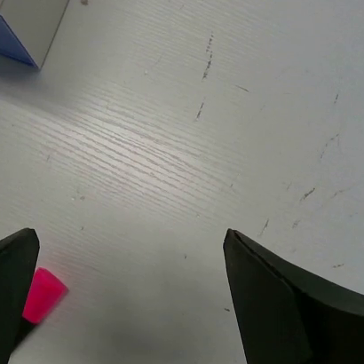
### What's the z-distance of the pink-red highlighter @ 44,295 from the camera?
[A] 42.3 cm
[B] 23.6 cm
[B]

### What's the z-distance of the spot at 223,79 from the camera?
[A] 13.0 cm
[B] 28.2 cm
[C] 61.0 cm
[B]

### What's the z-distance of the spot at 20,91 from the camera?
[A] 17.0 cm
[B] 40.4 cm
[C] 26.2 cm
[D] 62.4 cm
[C]

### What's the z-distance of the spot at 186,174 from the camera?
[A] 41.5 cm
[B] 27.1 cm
[B]

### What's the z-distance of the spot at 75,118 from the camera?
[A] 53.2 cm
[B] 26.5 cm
[B]

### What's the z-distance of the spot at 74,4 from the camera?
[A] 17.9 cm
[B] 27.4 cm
[B]

